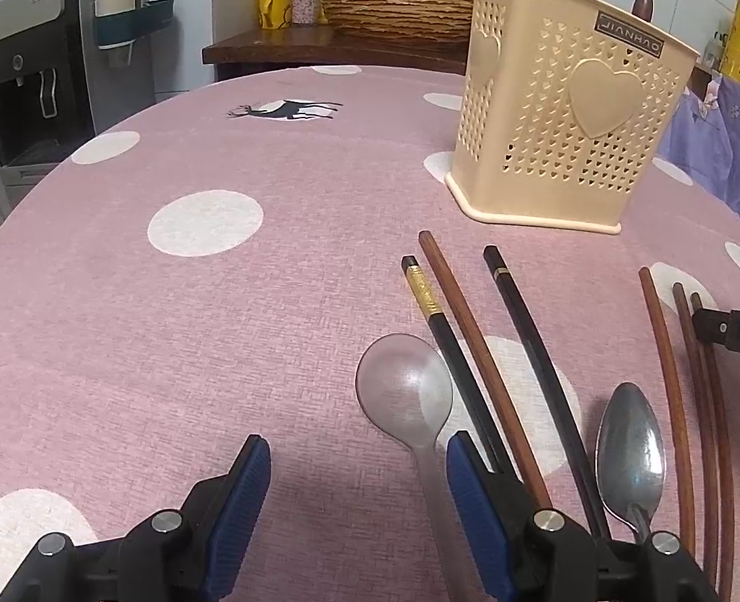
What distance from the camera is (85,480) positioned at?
11.3cm

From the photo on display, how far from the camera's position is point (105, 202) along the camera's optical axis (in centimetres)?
24.0

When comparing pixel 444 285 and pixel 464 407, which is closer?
pixel 464 407

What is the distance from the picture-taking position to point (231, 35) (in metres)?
0.80

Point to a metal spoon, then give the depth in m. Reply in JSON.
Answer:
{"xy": [630, 462], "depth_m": 0.123}

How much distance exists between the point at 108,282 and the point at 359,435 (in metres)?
0.15

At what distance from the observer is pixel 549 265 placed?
22.9 centimetres

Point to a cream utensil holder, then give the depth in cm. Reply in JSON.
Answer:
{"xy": [568, 105], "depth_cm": 19.7}

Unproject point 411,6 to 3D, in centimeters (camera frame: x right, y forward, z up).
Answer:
(8.1, 63.7, 55.9)

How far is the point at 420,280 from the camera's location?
19.8 centimetres

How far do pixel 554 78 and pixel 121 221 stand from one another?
26.7 centimetres

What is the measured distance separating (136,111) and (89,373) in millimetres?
877

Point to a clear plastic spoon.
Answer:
[403, 389]

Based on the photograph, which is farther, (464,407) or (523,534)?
(464,407)

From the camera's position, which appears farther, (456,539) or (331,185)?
(331,185)

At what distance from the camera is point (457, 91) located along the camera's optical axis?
0.49 m

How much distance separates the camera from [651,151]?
22.0 cm

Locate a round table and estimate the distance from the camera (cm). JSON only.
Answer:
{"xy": [222, 301], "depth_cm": 18.2}

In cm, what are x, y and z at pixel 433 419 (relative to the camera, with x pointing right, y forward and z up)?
(2.3, 14.4, -4.2)

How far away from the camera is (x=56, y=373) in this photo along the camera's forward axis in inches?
5.59

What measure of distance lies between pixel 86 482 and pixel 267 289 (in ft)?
0.38
